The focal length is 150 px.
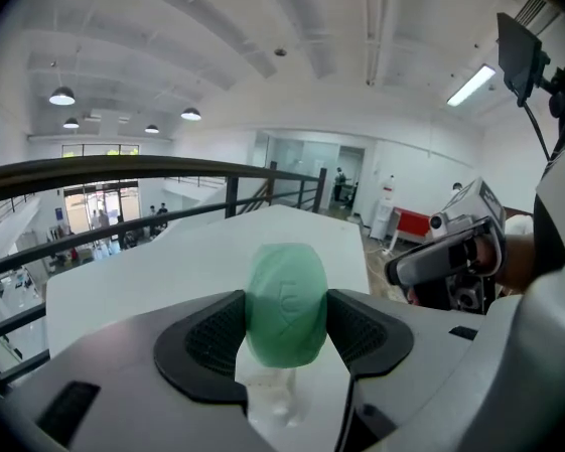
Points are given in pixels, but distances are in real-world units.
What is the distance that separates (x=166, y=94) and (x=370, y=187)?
7.317 m

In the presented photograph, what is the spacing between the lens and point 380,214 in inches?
118.86

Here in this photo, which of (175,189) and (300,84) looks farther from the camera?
(175,189)

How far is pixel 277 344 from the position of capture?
0.080m

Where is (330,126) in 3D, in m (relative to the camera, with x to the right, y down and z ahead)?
(1.183, -2.424, 3.183)

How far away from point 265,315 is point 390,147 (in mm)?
4123

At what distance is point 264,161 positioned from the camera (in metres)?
5.938

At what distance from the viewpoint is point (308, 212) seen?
1.110 meters

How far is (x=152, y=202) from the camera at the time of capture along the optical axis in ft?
20.201

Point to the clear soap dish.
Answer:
(274, 403)

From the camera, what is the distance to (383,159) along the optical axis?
9.647 feet

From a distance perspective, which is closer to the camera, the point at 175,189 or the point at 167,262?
the point at 167,262

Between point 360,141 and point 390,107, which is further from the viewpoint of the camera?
point 360,141

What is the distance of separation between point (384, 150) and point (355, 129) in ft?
2.769

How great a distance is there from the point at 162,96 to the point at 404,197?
7.956 meters

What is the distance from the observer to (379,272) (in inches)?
76.45

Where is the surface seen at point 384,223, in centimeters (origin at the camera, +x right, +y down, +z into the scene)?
(225.4, -2.5, 301.2)

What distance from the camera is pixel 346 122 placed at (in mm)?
3004
